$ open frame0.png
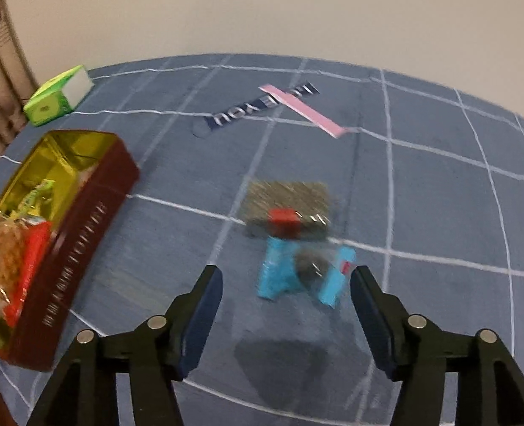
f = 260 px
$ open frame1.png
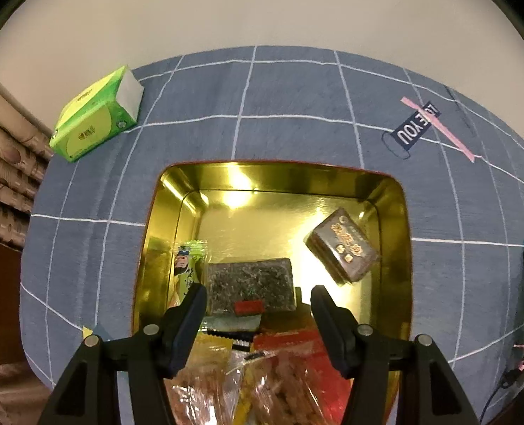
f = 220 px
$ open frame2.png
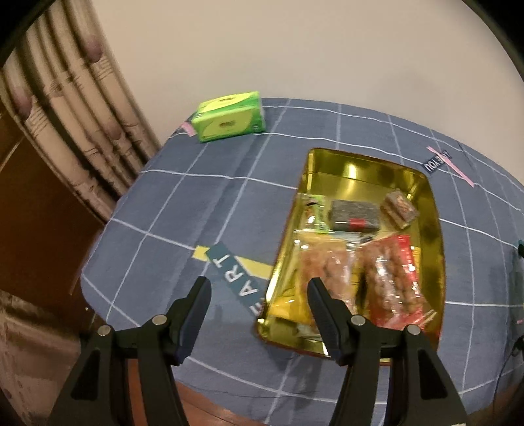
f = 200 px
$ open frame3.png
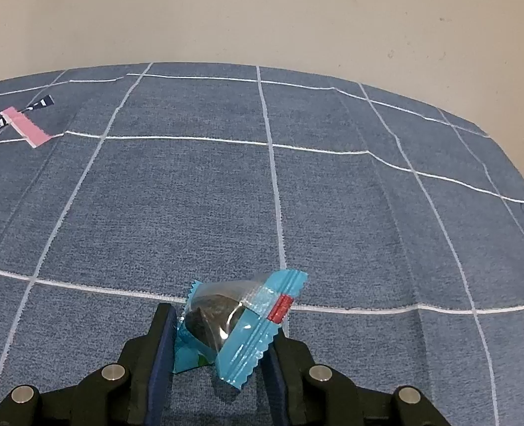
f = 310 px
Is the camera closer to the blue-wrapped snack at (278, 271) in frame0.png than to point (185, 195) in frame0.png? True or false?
true
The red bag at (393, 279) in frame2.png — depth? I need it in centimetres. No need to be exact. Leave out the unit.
14
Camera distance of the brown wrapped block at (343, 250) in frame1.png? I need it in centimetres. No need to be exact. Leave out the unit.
14
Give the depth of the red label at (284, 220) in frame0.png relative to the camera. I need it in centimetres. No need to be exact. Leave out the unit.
17
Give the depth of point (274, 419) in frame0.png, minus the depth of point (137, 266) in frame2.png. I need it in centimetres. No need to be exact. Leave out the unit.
-13
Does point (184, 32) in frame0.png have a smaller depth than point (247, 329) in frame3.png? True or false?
false
